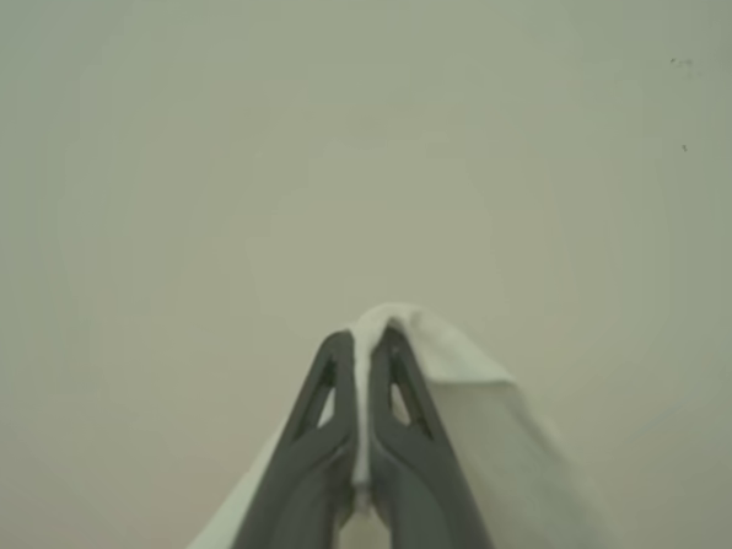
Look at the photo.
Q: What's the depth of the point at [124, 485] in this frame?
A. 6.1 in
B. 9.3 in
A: B
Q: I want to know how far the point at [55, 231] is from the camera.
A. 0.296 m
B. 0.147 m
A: A
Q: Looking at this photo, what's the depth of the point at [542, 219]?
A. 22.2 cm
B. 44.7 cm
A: A
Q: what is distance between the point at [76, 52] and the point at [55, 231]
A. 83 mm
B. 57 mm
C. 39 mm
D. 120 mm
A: A
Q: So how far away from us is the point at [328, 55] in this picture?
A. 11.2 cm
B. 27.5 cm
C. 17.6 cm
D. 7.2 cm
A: B
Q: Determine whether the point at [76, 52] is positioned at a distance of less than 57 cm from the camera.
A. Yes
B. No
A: A
